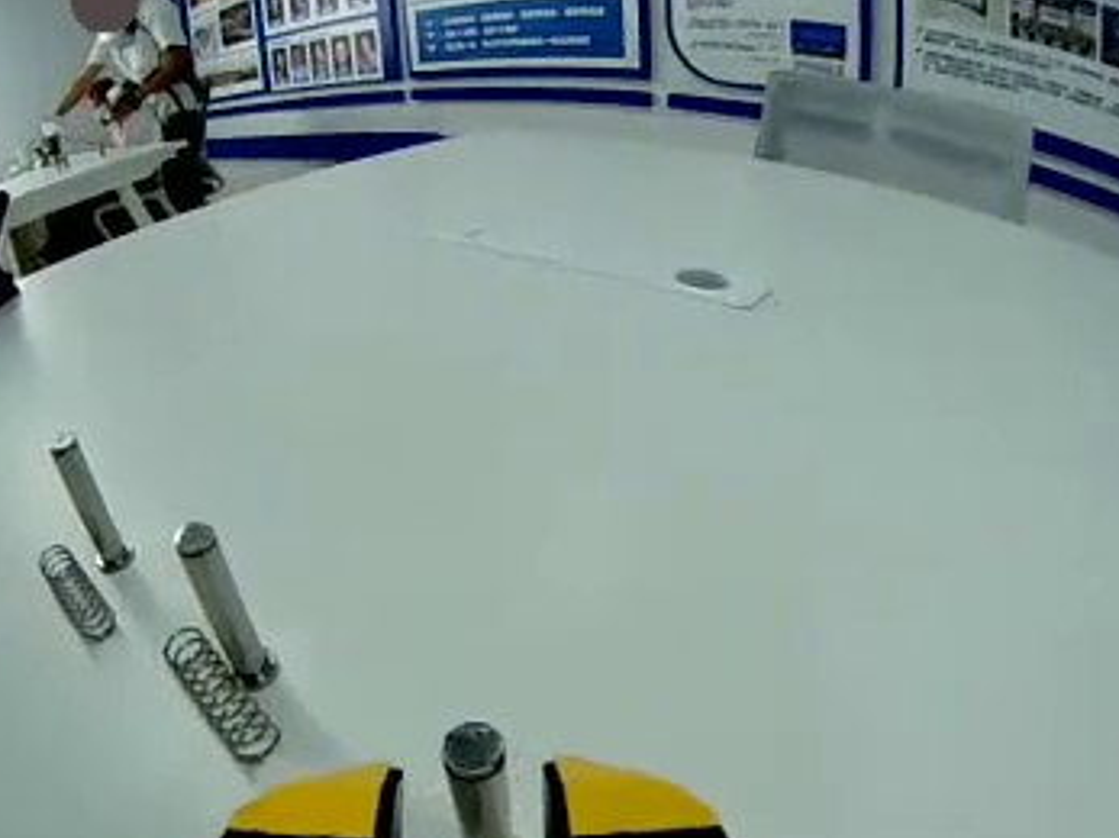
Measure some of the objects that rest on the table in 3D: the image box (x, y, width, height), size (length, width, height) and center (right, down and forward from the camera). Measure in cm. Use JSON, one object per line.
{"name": "metal pin", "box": [174, 522, 107, 165], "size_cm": [1.3, 0.7, 5.7], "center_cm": [-9.1, 5.5, 16.8]}

